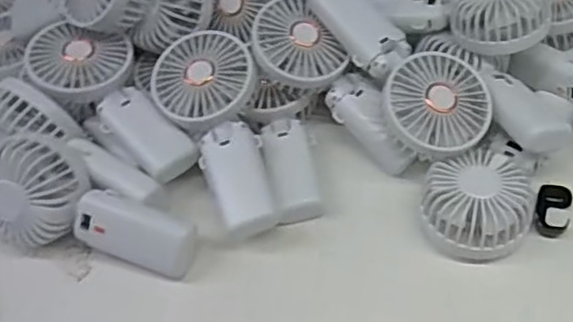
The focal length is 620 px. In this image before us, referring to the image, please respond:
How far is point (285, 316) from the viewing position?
467 mm

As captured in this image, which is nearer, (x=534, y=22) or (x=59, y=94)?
(x=534, y=22)

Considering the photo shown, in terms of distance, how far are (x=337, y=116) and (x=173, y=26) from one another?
17.3 centimetres

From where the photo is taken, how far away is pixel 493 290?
0.462m

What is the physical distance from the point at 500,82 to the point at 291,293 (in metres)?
0.249

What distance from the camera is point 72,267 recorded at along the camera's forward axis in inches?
20.77

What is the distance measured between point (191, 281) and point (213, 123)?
132 mm

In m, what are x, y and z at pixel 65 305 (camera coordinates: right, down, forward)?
(-0.169, 0.111, 0.508)

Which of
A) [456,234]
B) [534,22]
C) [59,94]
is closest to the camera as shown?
[456,234]

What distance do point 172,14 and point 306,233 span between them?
236mm

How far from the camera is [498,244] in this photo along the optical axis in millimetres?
451

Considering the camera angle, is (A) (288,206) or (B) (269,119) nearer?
(A) (288,206)

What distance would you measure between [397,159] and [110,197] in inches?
9.23

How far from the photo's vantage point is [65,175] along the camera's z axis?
1.702 feet

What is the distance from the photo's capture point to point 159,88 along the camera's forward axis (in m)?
0.543

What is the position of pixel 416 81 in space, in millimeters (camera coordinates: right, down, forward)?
(107, -65, 500)

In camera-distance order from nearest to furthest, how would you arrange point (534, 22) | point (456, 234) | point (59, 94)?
1. point (456, 234)
2. point (534, 22)
3. point (59, 94)

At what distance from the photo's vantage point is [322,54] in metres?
0.533

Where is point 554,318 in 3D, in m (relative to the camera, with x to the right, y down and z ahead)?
(0.195, 0.115, 0.438)

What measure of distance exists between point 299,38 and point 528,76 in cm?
21.8

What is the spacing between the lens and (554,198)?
0.482 m

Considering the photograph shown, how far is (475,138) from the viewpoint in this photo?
0.479 m

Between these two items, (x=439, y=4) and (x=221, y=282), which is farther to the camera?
(x=439, y=4)
